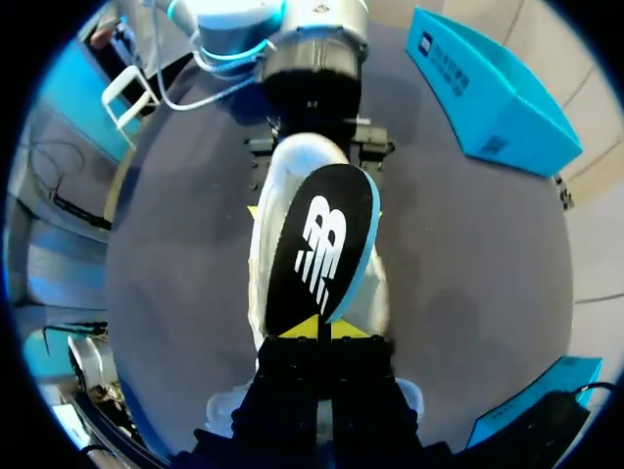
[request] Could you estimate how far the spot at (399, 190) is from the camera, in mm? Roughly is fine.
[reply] 228 millimetres
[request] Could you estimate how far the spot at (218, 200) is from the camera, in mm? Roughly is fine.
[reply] 247 millimetres
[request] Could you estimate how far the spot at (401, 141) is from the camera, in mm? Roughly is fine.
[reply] 247 millimetres
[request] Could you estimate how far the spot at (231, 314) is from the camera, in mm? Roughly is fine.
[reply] 210 millimetres
